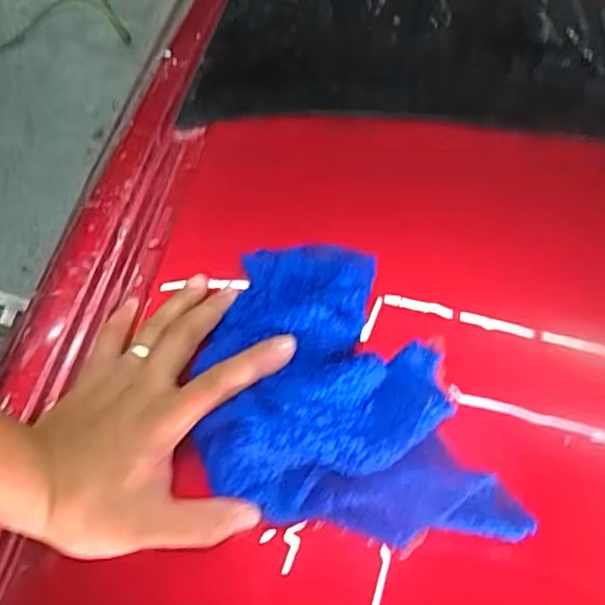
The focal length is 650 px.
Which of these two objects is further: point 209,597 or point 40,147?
point 40,147

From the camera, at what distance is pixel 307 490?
366 mm

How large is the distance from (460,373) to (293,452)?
0.697m

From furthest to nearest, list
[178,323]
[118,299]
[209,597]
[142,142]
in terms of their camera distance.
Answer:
[209,597] → [142,142] → [118,299] → [178,323]

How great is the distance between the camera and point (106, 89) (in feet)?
7.534

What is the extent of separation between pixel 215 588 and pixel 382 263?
0.466m

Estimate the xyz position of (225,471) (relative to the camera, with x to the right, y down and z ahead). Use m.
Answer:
(-0.044, 0.096, 0.367)

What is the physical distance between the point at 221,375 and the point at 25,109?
2276 mm

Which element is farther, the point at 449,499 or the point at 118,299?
the point at 118,299

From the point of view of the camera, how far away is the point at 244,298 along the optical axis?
1.388ft

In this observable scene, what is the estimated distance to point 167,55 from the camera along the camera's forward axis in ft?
2.129

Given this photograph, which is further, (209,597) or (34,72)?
(34,72)

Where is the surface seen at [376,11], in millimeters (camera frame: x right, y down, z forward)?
(79, -309, 685)

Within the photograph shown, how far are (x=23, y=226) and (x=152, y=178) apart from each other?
1.880 m

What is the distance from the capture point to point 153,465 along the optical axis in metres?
0.360

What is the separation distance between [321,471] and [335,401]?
0.137 ft

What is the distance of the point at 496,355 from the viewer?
0.994 m

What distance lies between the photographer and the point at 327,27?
66.3 centimetres

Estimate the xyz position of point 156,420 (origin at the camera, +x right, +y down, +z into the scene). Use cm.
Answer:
(-8.3, 6.7, 36.6)

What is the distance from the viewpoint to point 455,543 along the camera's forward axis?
1033mm

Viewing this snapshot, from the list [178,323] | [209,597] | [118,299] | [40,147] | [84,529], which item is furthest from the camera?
[40,147]

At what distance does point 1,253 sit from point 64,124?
516mm

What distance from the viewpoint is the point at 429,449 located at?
38.0 centimetres
